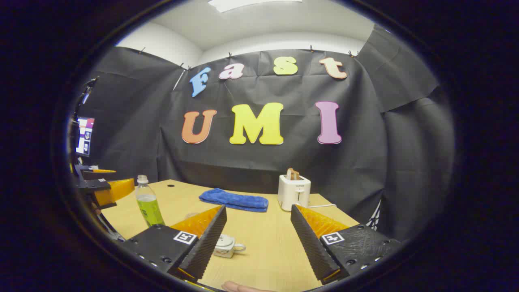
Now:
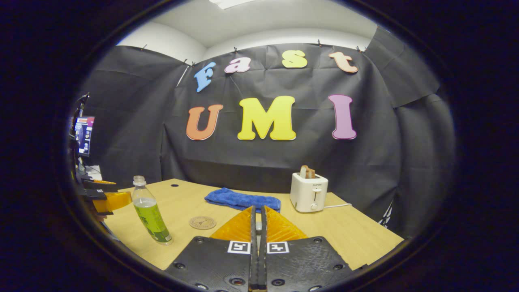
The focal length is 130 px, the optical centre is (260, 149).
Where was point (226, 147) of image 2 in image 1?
[219, 151]
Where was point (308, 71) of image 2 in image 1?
[298, 77]
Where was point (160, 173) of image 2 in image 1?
[157, 174]
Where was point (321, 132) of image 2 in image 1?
[307, 137]
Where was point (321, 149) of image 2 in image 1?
[307, 153]
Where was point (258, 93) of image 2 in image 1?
[249, 99]
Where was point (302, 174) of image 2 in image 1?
[288, 176]
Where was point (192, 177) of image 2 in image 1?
[187, 178]
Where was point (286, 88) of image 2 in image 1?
[275, 95]
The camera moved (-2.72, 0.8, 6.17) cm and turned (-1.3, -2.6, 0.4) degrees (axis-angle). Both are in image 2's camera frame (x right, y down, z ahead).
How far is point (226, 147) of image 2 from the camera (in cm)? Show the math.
In image 1: (219, 151)
Lens distortion: small
With the camera's turn undone = (219, 151) rotated by (1.3, 2.6, -0.4) degrees = (225, 148)
Disparity in x = 225 - 226 = -1 px, too small to triangulate
Depth by eye ≈ 81.4 cm
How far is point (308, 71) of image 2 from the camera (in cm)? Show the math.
In image 1: (298, 77)
Lens distortion: too large to triangulate
Depth by eye ≈ 75.9 cm
